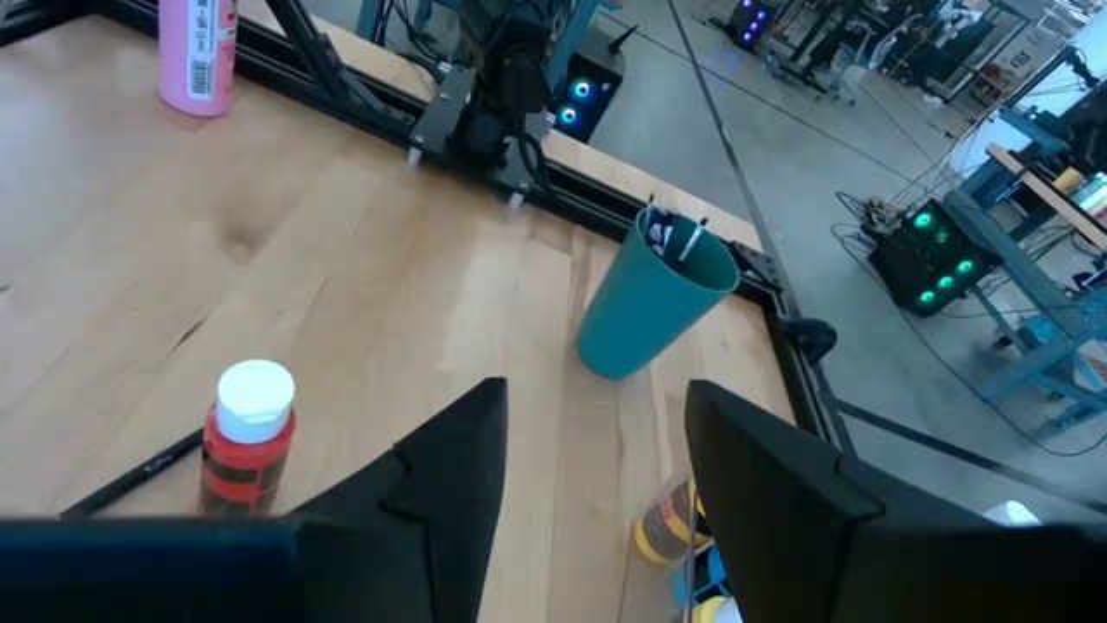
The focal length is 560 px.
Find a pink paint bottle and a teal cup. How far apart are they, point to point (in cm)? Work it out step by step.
Pink paint bottle: pixel (182, 37), depth ~ 40.8 cm
Teal cup: pixel (654, 295), depth ~ 38.4 cm
Offset across the image ~ 39.0 cm
Depth offset = 40.8 - 38.4 = 2.4 cm
Total distance = sqrt(offset across the image**2 + depth offset**2) = sqrt(39.0**2 + 2.4**2) = 39.1 cm
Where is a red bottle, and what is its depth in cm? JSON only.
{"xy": [251, 416], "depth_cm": 21.1}
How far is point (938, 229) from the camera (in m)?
3.10
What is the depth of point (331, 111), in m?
0.53
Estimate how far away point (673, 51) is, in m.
4.91
